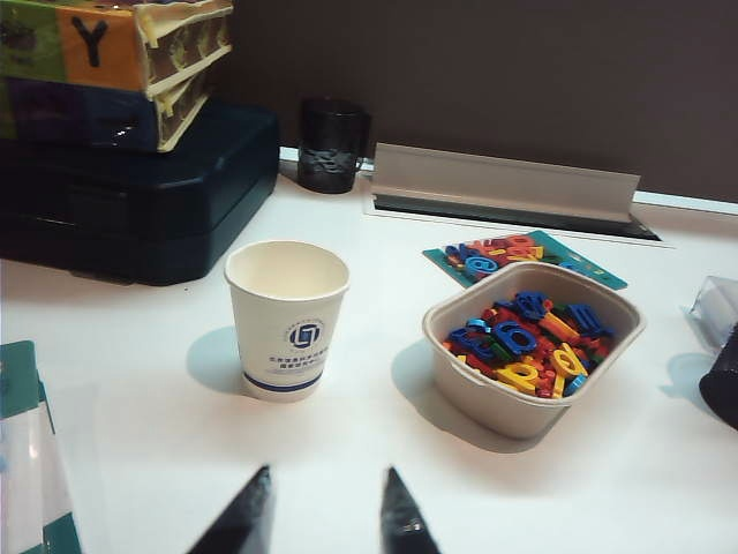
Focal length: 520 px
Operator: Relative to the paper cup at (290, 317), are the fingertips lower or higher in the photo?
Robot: lower
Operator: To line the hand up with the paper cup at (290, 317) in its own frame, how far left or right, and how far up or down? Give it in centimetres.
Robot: left 4.2 cm, down 8.2 cm
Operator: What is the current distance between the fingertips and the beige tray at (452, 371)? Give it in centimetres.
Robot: approximately 24.3 cm
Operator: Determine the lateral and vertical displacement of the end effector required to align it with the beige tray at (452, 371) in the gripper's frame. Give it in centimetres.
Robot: right 5.4 cm, down 13.2 cm
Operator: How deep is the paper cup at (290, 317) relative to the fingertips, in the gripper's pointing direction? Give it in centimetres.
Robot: approximately 18.1 cm
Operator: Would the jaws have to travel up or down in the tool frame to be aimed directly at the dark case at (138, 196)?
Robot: down
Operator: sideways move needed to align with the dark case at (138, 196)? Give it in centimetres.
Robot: left 17.0 cm
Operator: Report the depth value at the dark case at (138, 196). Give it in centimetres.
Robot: approximately 38.7 cm
